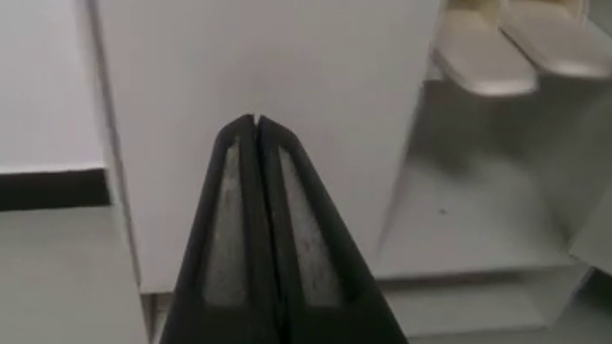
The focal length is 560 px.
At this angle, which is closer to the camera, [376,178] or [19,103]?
[376,178]

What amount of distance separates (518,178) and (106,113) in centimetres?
56.1

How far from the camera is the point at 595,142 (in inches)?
25.93

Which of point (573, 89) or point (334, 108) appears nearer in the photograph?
point (334, 108)

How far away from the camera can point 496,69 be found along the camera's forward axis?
54.2cm

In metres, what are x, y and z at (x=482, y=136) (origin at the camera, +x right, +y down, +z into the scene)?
(0.239, -0.050, 0.833)

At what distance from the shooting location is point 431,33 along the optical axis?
0.446 meters

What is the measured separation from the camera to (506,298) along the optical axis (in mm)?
807

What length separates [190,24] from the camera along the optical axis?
39.1cm

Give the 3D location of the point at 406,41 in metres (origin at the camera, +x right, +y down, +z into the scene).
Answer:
(0.074, -0.099, 0.446)

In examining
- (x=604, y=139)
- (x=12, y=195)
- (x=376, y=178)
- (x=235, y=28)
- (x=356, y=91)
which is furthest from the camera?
(x=12, y=195)

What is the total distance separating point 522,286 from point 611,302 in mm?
136

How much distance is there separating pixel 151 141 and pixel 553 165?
0.507 meters

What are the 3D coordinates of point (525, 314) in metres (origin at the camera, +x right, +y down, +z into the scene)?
(0.280, 0.184, 0.797)

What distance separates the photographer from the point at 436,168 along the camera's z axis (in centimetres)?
77.9

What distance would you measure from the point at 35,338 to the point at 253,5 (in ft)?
1.765

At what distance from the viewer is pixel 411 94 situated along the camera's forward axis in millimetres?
483

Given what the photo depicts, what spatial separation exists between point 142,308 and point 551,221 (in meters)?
0.497

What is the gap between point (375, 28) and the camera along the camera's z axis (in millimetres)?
433

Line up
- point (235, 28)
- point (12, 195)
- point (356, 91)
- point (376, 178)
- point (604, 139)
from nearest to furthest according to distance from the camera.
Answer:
1. point (235, 28)
2. point (356, 91)
3. point (376, 178)
4. point (604, 139)
5. point (12, 195)

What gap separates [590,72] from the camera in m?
0.550

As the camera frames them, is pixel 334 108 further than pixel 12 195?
No

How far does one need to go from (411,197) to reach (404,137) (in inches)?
9.36
